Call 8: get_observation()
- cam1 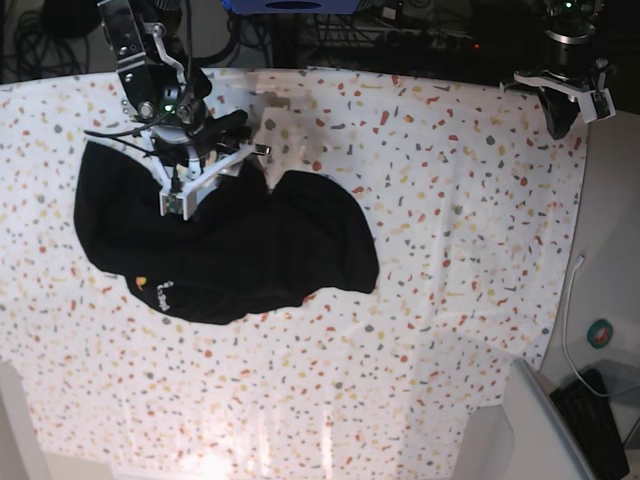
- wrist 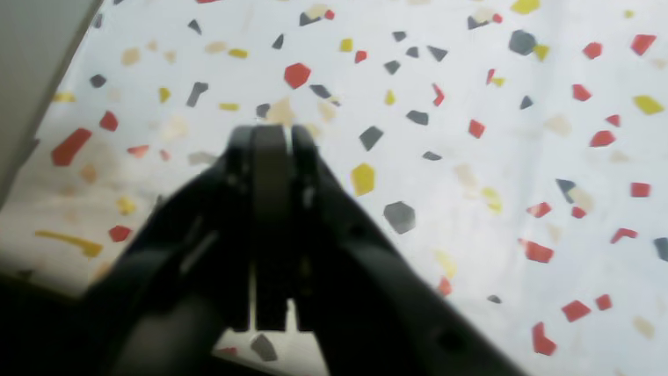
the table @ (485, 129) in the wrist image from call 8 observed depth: 23.7 centimetres
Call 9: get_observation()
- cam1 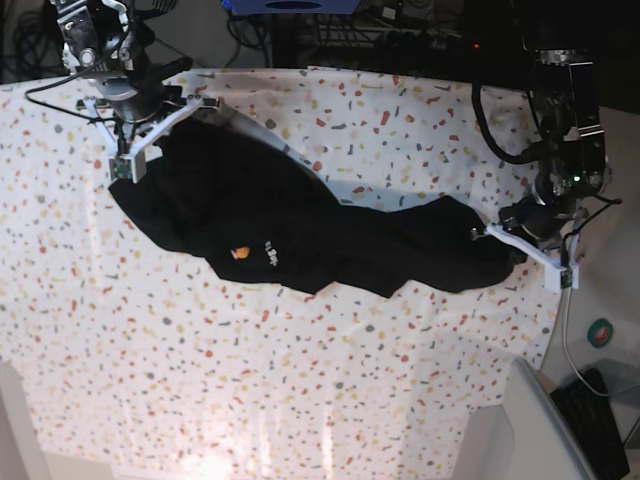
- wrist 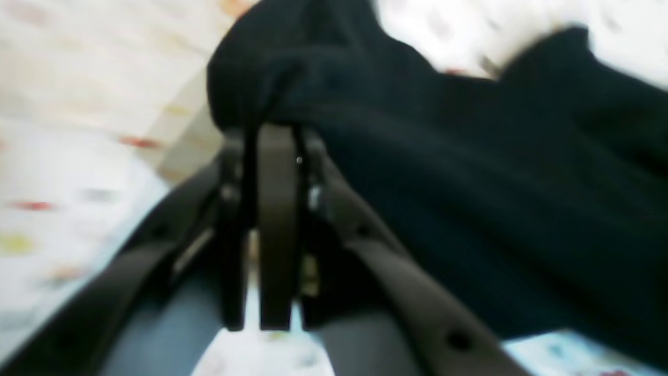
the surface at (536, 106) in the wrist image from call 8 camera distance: 24.3 centimetres
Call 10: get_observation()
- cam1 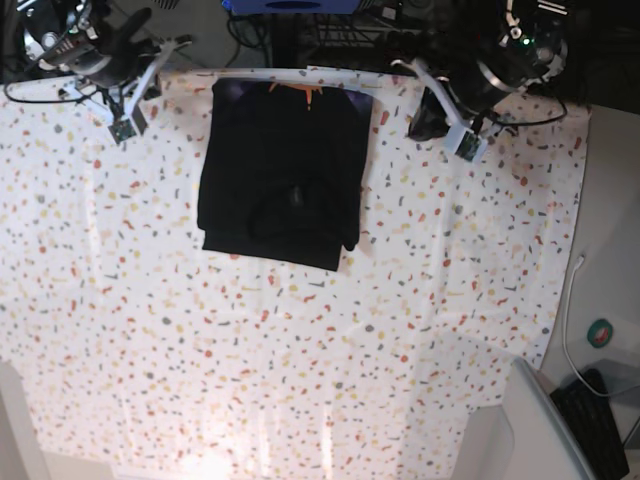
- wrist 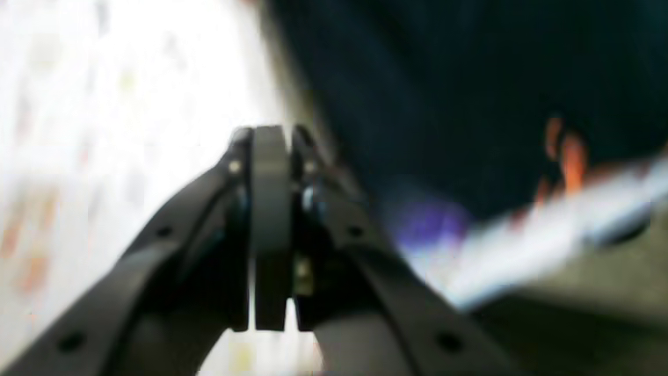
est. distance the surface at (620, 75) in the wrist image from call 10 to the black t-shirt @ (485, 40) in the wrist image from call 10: 6.4 centimetres
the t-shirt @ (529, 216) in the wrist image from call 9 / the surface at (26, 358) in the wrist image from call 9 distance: 19.1 centimetres
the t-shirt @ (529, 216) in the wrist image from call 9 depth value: 20.6 centimetres
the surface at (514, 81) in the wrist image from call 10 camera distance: 23.0 centimetres
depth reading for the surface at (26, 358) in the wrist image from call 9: 5.6 centimetres
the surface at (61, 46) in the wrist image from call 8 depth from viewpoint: 22.5 centimetres
